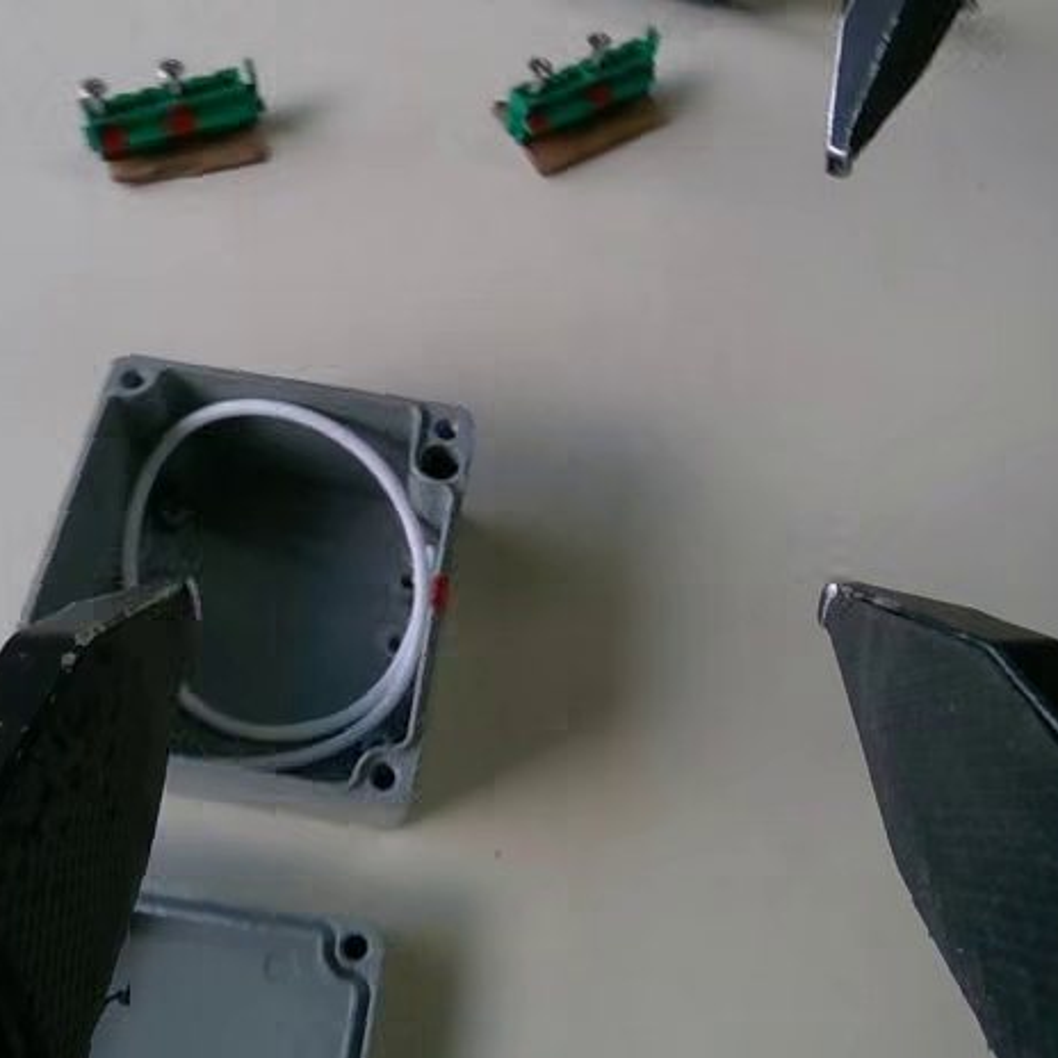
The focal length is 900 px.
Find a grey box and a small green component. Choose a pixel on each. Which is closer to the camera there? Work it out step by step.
Grey box: pixel (281, 530), depth ≈ 19.1 cm
Small green component: pixel (612, 78), depth ≈ 23.9 cm
Compare the depths: 19.1 < 23.9
Answer: grey box
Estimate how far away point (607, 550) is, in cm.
19.6
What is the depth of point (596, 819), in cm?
17.8
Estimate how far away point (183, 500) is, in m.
0.190
